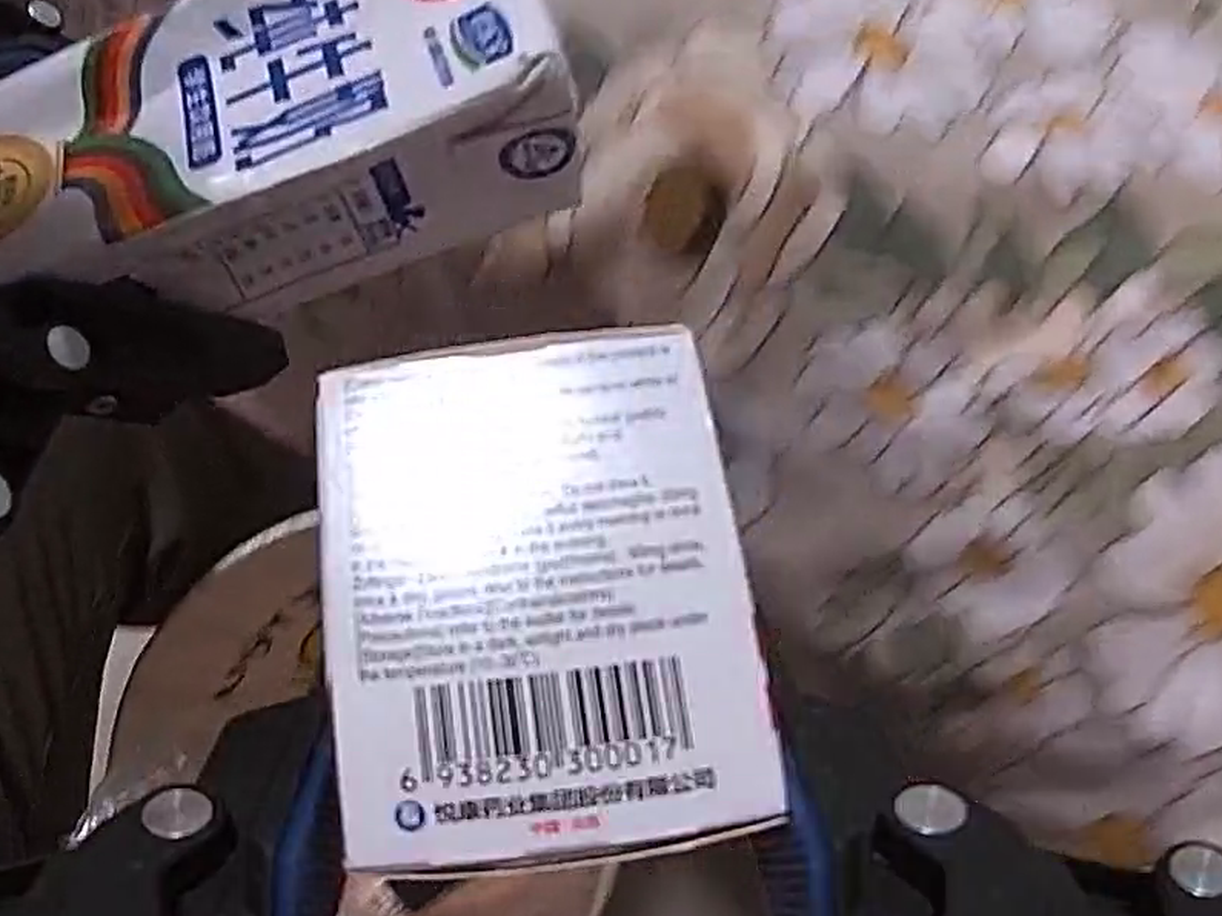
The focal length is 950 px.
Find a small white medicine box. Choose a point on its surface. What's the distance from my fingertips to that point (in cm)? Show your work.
Where the fingertips would meet: at (555, 668), depth ≈ 12.9 cm
Small white medicine box: at (543, 583), depth ≈ 9.3 cm
Forward = object depth - fingertip depth = 9.3 - 12.9 = -3.6 cm
Right of the fingertips ≈ -0.2 cm
Down from the fingertips ≈ -1.9 cm
Total distance = √(forward² + right² + down²) = √((-3.6)² + (-0.2)² + (-1.9)²) = 4.1 cm
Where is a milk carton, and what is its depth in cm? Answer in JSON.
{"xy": [251, 120], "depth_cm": 13.3}
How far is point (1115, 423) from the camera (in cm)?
20.4
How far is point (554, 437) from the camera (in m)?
0.100
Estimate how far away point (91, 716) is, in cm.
36.7
